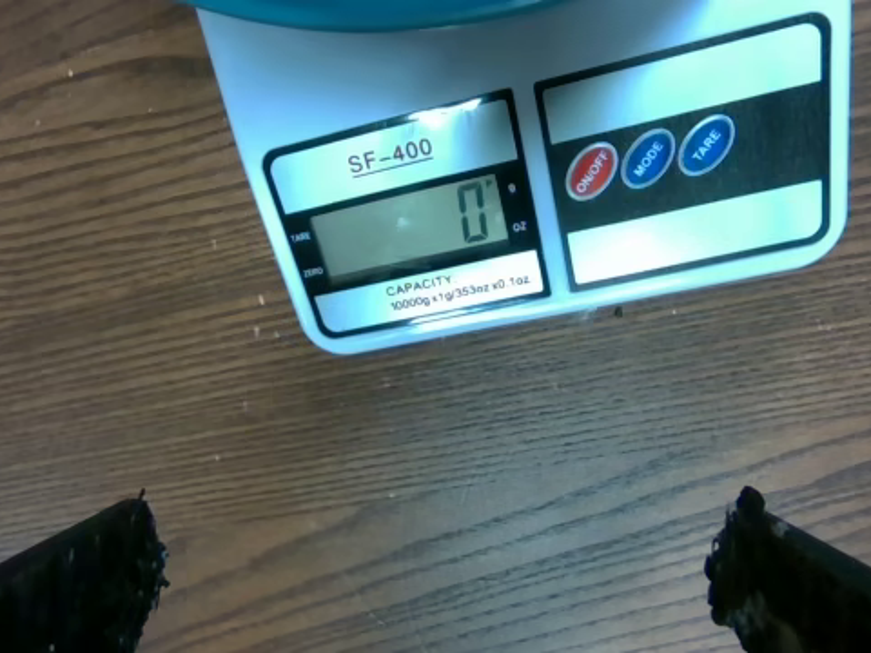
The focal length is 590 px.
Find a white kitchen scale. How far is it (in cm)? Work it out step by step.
Location: (570, 156)
Edge pixels: (250, 183), (845, 165)
Size in the image = √((845 − 250)² + (183 − 165)²) = 595 px
Actual size ≈ 15.4 cm
Depth = focal length × actual size / size in the image = 590 × 15.4 / 595 = 15.3 cm
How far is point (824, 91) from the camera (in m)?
0.140
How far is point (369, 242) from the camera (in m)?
0.164
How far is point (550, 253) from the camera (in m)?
0.162
